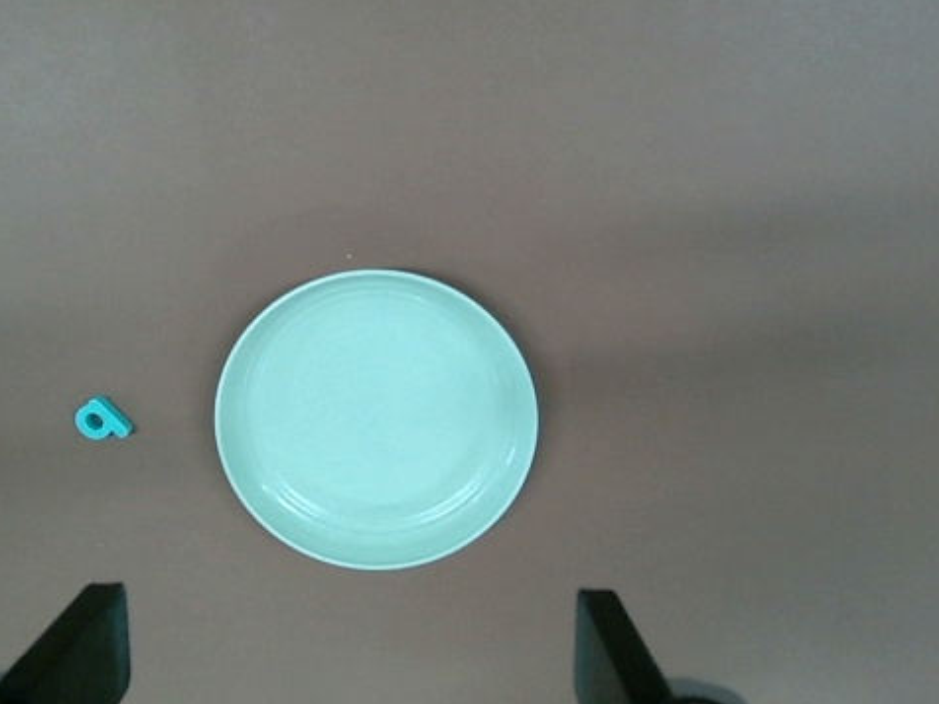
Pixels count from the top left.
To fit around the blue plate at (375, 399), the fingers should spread 0.20m.
